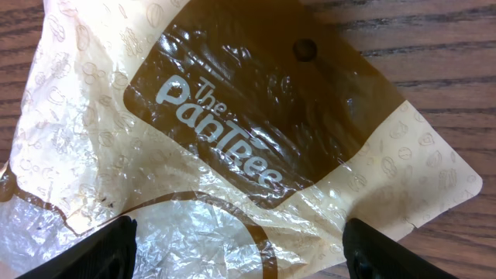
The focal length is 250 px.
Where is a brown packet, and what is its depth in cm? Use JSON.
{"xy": [288, 142], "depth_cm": 9.0}
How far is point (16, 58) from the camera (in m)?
0.112
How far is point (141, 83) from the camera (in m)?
0.091
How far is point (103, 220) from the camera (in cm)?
10.4
